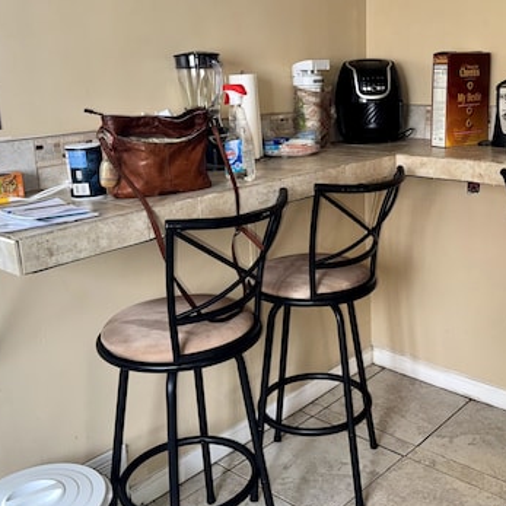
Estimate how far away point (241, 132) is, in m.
1.92
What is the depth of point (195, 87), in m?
2.18
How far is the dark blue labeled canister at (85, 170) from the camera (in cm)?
172.1
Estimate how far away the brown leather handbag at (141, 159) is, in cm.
168.6
